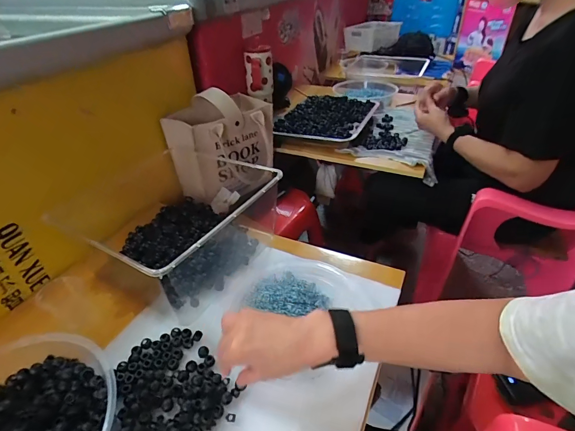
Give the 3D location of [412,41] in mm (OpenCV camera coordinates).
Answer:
(599, -835, 1632)

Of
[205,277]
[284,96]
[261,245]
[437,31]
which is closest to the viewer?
[205,277]

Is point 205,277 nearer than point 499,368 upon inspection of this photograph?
No

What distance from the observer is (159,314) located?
57.1 centimetres

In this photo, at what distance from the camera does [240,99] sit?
2.995 ft

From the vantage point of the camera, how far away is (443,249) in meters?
0.987

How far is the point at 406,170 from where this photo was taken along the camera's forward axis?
844mm

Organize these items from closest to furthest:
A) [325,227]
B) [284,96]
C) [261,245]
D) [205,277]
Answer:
1. [205,277]
2. [261,245]
3. [284,96]
4. [325,227]

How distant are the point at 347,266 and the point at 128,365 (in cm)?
41.6

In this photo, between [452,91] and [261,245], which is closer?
[261,245]

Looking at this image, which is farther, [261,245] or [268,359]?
[261,245]

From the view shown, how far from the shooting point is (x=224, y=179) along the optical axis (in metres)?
0.877

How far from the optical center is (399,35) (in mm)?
1564

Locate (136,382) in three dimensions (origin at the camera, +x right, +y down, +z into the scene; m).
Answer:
(-0.214, 0.237, 0.483)

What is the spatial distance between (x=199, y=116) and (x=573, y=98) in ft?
2.868

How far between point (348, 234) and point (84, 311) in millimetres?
929

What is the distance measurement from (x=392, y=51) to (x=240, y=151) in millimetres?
1109

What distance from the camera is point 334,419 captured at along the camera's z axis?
44.4cm

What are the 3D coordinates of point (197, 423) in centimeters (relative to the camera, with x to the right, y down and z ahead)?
(-11.6, 26.6, 43.7)

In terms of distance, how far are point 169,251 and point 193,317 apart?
6.04 inches

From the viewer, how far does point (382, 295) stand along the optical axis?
608 mm

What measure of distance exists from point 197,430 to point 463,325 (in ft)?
1.139

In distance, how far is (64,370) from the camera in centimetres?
44.4
